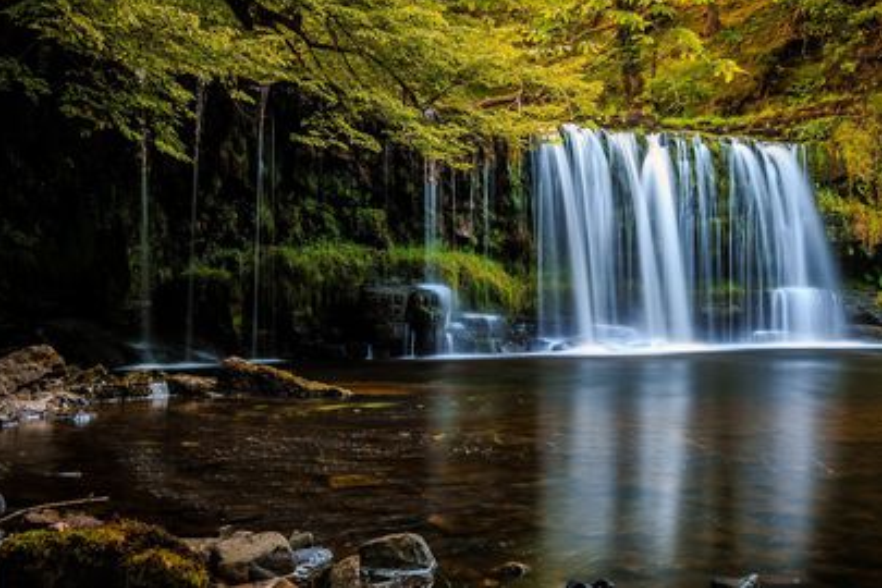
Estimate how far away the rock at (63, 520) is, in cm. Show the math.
Edge pixels: (23, 517), (103, 522)
Actual span ≈ 32.1 cm
Span in pixels = √((103 - 23)² + (522 - 517)²) = 80 px
Focal length ≈ 870 px
Distance = focal length · actual span / span in pixels = 870 · 32.1 / 80 = 349.1 cm
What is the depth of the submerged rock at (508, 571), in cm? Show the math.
Edge pixels: (490, 572), (530, 568)
Actual span ≈ 14.7 cm
Span in pixels = √((530 - 490)² + (572 - 568)²) = 40 px
Distance = focal length · actual span / span in pixels = 870 · 14.7 / 40 = 319.7 cm
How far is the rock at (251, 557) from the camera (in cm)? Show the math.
Edge pixels: (210, 559), (292, 553)
Actual span ≈ 28.8 cm
Span in pixels = √((292 - 210)² + (559 - 553)²) = 82 px
Distance = focal length · actual span / span in pixels = 870 · 28.8 / 82 = 305.6 cm
